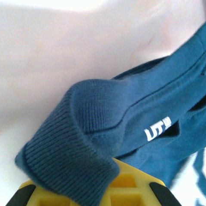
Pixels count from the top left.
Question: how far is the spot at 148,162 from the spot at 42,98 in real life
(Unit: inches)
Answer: About 6.0 inches apart.

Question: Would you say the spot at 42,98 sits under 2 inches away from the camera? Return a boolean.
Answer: False

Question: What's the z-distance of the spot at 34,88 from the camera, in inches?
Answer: It's 5.5 inches away.

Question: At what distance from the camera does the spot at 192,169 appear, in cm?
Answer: Approximately 28.9 centimetres.

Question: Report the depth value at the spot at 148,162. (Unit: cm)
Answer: I'd estimate 21.5 centimetres.

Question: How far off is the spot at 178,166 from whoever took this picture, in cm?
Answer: 25.8 centimetres or so.

